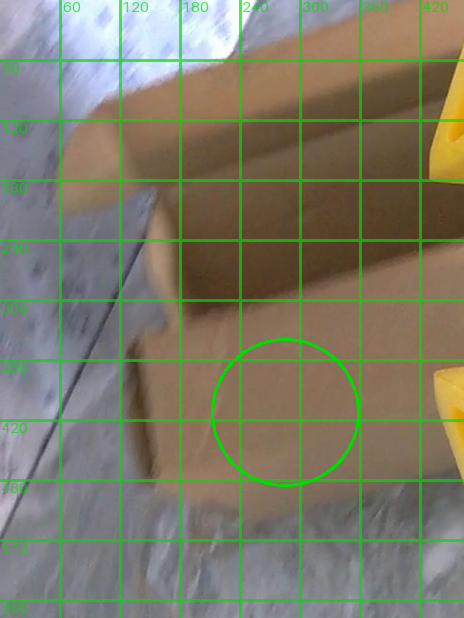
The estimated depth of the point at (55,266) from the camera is 14 inches.
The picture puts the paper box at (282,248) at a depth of 11 inches.
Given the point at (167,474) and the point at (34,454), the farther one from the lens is the point at (34,454).
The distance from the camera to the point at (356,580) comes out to 11 inches.
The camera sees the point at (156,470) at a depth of 7 inches.
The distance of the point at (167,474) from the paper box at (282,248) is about 6 inches.
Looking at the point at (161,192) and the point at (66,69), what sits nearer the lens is the point at (161,192).
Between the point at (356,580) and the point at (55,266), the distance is 10 inches.
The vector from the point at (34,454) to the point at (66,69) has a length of 10 inches.
